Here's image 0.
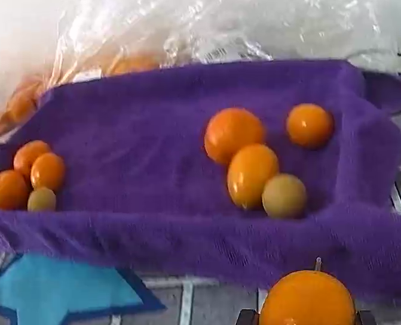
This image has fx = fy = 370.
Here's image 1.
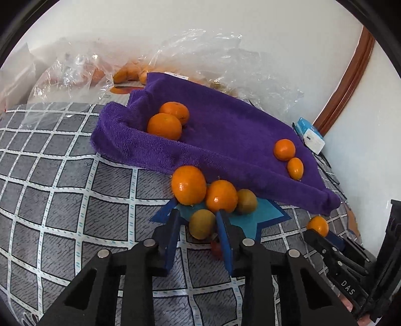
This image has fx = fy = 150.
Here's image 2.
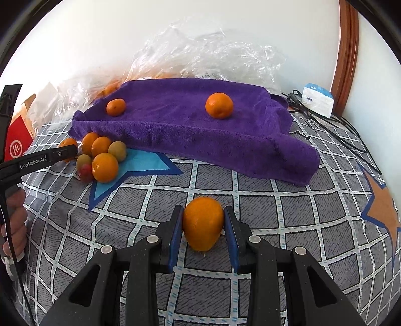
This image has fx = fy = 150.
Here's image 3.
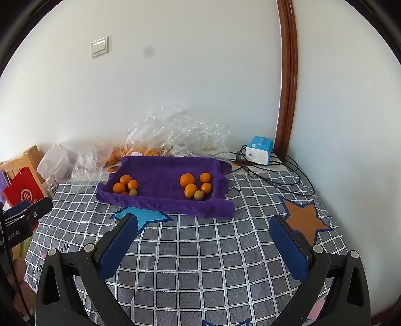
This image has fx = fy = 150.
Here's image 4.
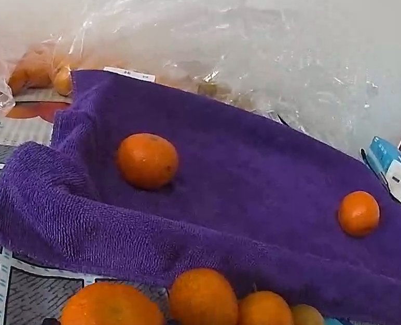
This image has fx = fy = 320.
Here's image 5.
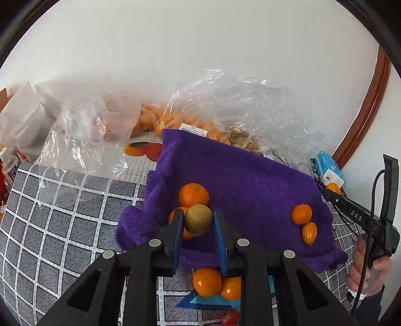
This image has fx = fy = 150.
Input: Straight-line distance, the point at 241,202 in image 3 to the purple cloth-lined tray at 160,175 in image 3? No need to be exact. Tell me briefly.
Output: Straight line: 27cm.
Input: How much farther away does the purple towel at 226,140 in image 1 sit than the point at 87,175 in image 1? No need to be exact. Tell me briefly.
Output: 11cm, approximately.
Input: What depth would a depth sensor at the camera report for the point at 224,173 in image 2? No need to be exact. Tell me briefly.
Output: It's about 16cm away.
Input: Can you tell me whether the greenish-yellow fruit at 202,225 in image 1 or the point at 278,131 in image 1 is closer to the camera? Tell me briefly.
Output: The greenish-yellow fruit at 202,225 in image 1, I think.
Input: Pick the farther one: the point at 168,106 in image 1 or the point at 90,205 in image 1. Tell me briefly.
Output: The point at 168,106 in image 1 sits farther back.
